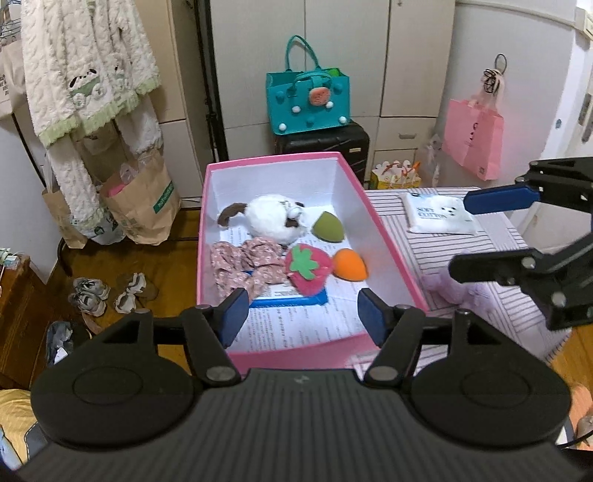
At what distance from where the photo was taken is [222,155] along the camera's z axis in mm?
1206

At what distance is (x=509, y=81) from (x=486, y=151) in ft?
1.014

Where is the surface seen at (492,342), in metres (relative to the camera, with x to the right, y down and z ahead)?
(0.062, 0.037, 0.068)

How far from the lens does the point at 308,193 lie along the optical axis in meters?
0.465

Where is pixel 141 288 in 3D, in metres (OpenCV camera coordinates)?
(-0.694, 0.266, 1.057)

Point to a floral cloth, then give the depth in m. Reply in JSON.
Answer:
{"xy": [245, 261], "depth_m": 0.352}

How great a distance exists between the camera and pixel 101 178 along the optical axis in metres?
1.115

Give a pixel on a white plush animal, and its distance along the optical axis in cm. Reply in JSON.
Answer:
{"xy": [272, 219], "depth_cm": 38.6}

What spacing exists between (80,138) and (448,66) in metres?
1.560

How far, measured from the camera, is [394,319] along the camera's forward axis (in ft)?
0.329

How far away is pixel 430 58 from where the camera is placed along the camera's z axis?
3.262 feet

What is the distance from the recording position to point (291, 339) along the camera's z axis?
12.48 inches

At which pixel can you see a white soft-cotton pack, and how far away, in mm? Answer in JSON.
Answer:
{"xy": [437, 217], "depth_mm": 450}

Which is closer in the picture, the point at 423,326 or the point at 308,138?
the point at 423,326

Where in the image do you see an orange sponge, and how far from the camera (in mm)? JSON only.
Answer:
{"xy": [350, 269], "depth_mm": 365}

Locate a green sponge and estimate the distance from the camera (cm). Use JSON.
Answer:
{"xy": [328, 232], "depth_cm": 42.1}

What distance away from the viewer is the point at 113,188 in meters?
0.956

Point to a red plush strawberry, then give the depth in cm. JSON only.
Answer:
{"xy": [308, 269], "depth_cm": 32.9}

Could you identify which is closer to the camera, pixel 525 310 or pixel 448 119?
pixel 525 310

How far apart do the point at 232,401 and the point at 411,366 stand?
4.8 cm

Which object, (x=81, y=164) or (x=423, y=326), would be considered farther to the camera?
(x=81, y=164)

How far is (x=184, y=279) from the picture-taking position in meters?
1.167

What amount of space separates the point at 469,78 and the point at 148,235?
5.158ft
